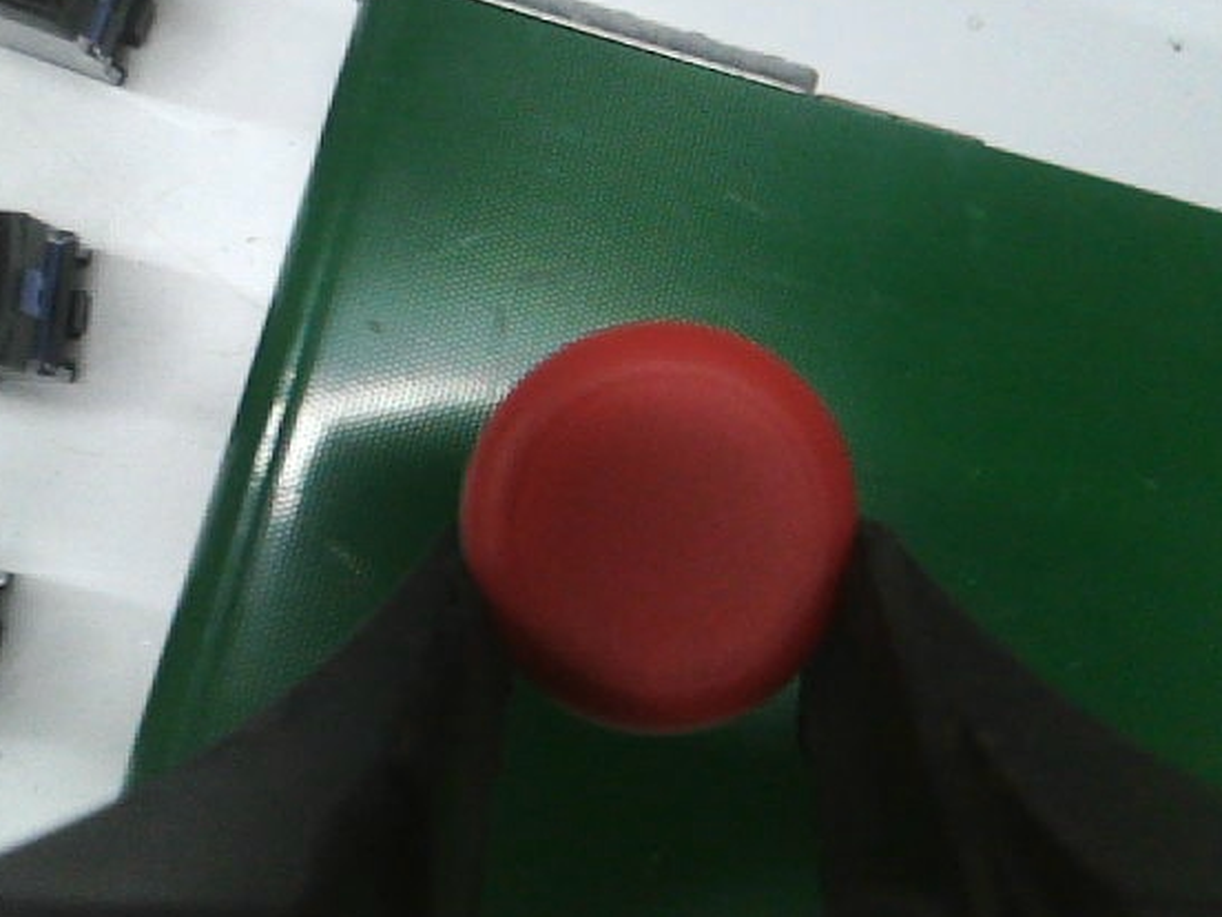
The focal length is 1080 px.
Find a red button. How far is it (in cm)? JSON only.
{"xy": [660, 508], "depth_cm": 11.1}
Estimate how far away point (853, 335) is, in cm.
18.5
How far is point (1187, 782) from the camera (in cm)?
7.3
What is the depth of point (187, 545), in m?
0.228
